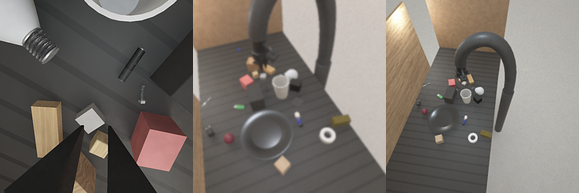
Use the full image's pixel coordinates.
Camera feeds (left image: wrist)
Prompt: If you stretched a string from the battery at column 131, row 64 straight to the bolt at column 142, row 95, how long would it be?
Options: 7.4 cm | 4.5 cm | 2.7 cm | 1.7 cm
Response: 4.5 cm

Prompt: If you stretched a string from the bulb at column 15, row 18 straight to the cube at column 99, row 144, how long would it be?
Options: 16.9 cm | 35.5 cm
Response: 16.9 cm

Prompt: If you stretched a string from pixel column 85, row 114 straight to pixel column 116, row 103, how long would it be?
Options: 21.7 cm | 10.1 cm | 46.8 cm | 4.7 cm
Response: 4.7 cm

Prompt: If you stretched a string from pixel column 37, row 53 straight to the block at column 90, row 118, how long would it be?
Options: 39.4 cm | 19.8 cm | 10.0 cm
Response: 10.0 cm

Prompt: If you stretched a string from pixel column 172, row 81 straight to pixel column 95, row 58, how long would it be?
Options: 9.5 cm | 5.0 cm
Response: 9.5 cm

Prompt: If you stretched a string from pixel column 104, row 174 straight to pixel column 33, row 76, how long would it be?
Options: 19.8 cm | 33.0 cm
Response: 19.8 cm

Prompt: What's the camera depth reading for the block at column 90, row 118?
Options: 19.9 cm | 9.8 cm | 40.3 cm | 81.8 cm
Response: 19.9 cm

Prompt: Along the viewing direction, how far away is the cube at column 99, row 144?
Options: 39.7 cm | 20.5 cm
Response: 20.5 cm

